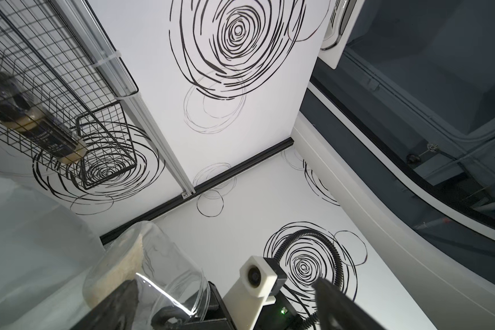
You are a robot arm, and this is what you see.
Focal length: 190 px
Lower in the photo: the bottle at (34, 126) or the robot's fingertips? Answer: the robot's fingertips
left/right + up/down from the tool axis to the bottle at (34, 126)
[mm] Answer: left by 208 millimetres, then up by 37 millimetres
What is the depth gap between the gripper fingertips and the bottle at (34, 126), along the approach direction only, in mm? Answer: 146 millimetres
